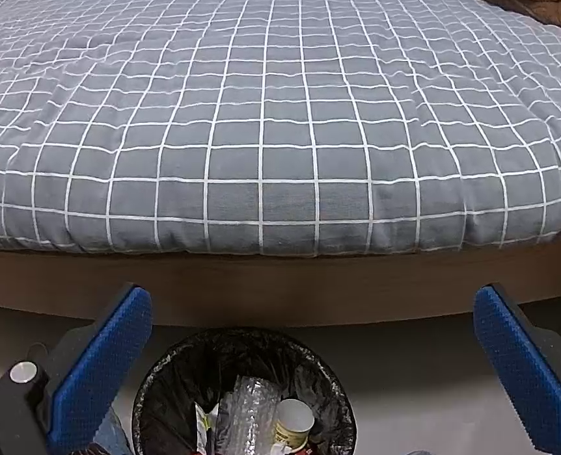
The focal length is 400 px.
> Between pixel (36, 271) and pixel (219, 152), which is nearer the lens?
pixel (219, 152)
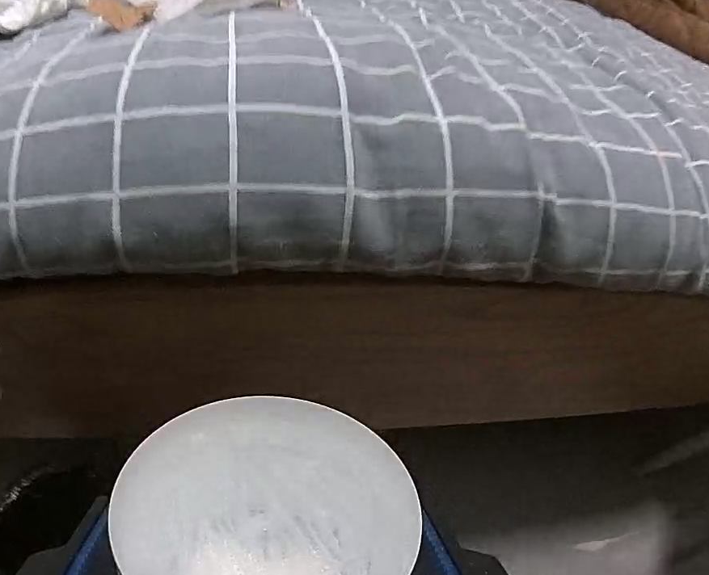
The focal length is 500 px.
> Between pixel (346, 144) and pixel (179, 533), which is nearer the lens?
pixel (179, 533)
